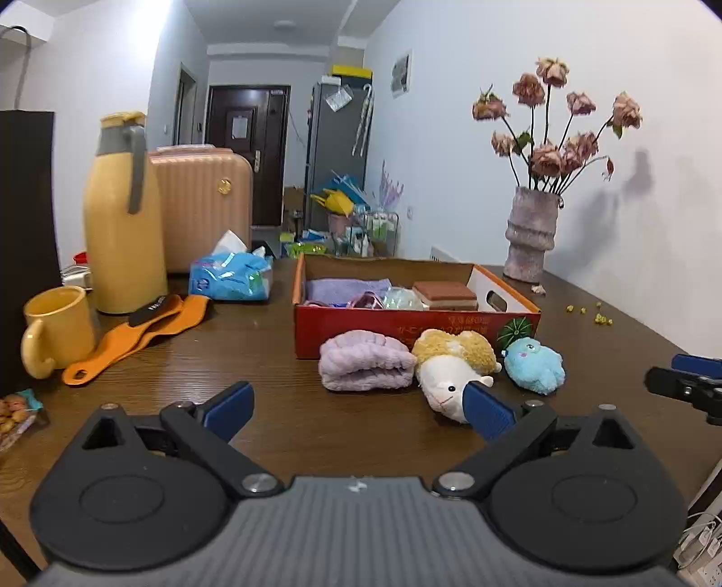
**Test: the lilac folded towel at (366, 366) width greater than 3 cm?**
yes

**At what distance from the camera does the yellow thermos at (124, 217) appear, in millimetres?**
approximately 386 mm

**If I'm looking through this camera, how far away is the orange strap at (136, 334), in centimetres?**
approximately 37.2 cm

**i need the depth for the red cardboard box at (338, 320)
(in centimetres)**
approximately 37.2 cm

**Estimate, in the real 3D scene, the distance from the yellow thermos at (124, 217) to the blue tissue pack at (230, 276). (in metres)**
approximately 0.195 m

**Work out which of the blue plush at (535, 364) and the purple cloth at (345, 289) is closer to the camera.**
the blue plush

